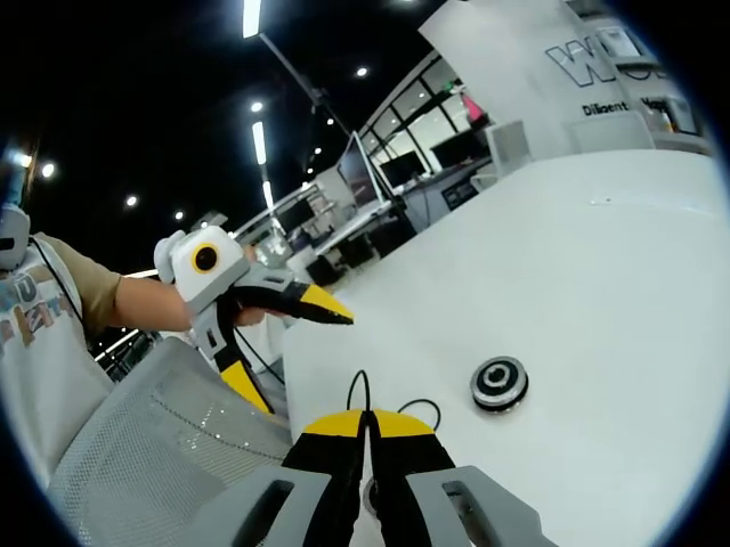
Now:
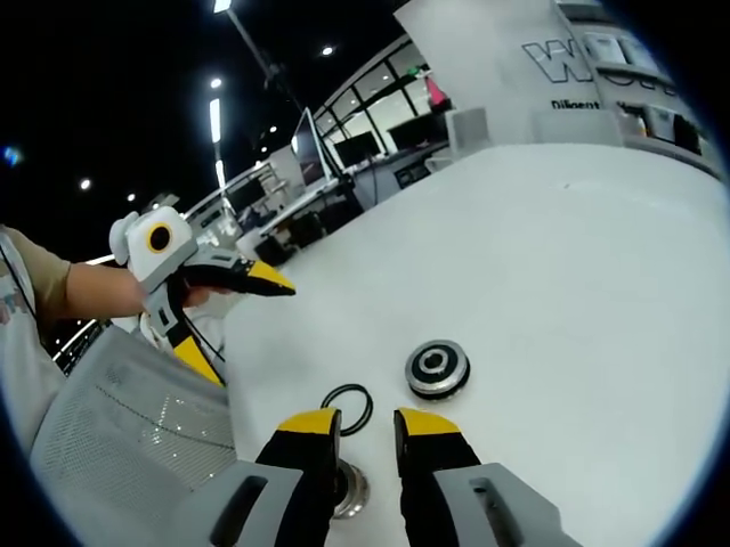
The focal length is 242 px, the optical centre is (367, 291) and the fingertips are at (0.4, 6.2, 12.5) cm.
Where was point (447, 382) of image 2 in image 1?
[508, 395]
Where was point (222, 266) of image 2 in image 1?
[275, 288]
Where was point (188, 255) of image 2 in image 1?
[239, 276]
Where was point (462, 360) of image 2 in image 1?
[522, 375]
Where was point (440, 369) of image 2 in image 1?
[502, 383]
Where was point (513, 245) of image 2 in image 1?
[563, 264]
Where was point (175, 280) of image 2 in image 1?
[225, 300]
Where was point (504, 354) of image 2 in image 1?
[558, 369]
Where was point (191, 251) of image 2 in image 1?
[241, 271]
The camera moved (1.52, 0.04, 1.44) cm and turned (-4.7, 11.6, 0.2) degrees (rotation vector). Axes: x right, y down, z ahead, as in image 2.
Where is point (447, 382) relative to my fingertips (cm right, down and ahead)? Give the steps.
Same point in image 1: (508, 395)
Lens distortion: too large to triangulate
Depth by eye: about 13.2 cm
Right of the camera: about 4.8 cm
Down from the camera: about 5.4 cm
Offset = (right, down, depth) - fingertips = (4.8, 5.4, 13.2) - (0.4, 6.2, 12.5) = (4.4, -0.8, 0.7) cm
Between the fingers? maybe
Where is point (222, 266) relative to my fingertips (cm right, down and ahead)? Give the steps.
Same point in image 1: (275, 288)
Lens distortion: too large to triangulate
Depth by eye: about 20.0 cm
Right of the camera: about -13.7 cm
Down from the camera: about -2.4 cm
Offset = (right, down, depth) - fingertips = (-13.7, -2.4, 20.0) - (0.4, 6.2, 12.5) = (-14.1, -8.6, 7.5) cm
Between the fingers? no
